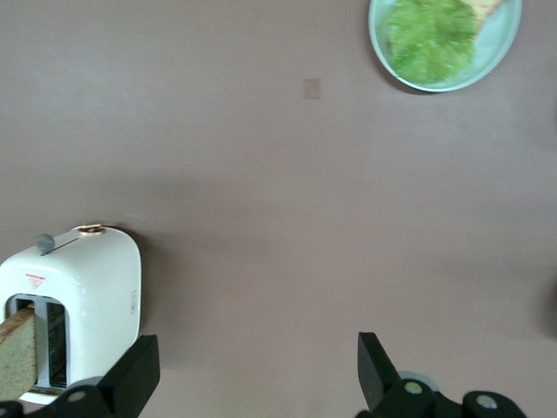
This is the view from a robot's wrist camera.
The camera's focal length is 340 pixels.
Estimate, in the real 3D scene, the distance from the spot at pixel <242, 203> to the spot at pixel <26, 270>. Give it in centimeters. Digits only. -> 30.5
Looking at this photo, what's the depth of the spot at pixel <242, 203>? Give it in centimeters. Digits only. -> 55.6
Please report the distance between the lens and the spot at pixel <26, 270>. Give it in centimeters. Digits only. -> 42.8
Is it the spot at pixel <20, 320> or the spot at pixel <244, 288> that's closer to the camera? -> spot at pixel <20, 320>
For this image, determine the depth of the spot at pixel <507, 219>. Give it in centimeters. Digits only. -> 53.2
